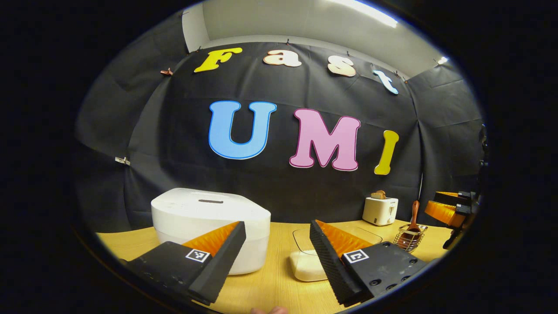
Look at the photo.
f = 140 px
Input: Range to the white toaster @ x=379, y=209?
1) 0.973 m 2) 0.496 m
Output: 2
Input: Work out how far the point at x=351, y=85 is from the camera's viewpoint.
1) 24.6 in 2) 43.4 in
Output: 1
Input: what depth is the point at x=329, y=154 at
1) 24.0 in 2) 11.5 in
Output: 1
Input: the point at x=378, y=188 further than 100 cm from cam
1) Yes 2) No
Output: 2
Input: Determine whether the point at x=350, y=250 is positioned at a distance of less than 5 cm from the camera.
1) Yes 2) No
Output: 2
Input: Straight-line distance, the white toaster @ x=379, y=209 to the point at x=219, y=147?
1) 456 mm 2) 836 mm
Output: 2
